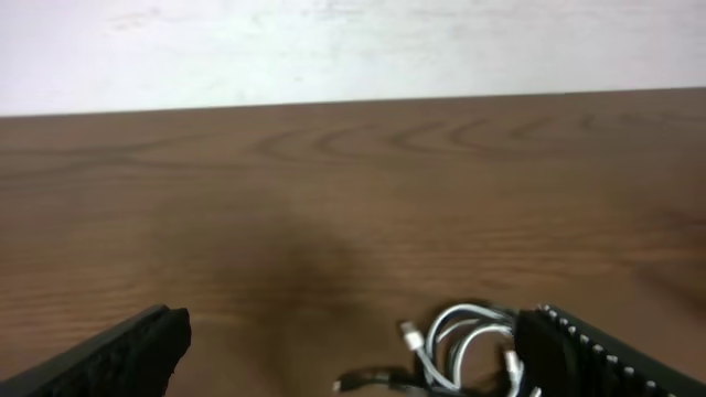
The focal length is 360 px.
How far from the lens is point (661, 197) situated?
49.5cm

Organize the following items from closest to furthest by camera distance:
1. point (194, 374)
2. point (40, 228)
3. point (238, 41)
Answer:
point (194, 374), point (40, 228), point (238, 41)

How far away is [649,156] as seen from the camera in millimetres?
555

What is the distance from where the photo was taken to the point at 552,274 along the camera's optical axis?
40.5cm

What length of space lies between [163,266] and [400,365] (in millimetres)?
262

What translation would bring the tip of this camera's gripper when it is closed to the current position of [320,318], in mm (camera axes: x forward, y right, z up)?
(257, -34, -84)

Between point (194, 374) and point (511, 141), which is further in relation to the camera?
point (511, 141)

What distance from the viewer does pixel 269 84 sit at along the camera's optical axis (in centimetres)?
54.0

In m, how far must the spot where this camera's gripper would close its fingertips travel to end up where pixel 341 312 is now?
0.275

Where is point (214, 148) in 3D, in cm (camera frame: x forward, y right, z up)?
(49.4, -19.5, 7.0)

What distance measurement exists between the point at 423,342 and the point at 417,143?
29.6 cm

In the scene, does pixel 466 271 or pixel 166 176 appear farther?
pixel 166 176

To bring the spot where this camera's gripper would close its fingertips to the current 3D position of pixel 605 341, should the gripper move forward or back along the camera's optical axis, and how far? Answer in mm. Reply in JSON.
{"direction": "back", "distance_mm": 22}

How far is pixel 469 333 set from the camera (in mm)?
329

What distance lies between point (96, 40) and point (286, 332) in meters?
0.435

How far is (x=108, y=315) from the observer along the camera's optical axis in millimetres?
338

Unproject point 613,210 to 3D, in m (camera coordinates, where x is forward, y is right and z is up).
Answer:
(0.475, 0.346, -0.015)

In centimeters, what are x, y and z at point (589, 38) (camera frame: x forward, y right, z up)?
(57.9, 38.2, 26.3)

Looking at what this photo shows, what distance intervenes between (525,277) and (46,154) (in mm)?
615

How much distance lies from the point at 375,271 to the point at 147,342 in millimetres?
319

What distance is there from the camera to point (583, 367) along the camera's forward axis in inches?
2.97

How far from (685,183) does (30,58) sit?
91.5cm

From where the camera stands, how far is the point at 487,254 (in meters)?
0.415

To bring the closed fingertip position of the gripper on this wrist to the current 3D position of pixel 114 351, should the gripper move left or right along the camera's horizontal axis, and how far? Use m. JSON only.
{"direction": "left", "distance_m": 0.048}

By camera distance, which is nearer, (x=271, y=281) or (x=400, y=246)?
(x=271, y=281)

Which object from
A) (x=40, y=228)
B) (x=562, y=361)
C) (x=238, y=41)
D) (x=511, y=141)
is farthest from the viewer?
(x=511, y=141)

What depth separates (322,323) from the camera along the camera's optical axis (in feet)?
1.147
